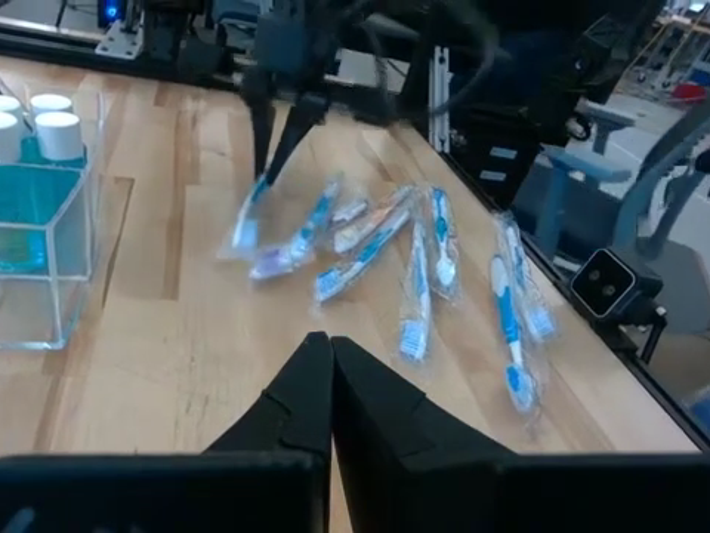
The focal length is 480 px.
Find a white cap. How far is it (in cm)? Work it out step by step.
Location: (55, 125)
Opposite edges: (56, 112), (63, 161)
Apparent size = √((63 − 56)² + (161 − 112)²) = 49 px
True size ≈ 2.3 cm
Distance from the camera = focal length × true size ÷ apparent size = 480 × 2.3 ÷ 49 = 22.5 cm
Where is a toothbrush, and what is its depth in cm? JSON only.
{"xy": [522, 387], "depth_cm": 26.4}
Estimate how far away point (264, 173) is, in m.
0.423
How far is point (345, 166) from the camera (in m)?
0.528
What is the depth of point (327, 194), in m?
0.453
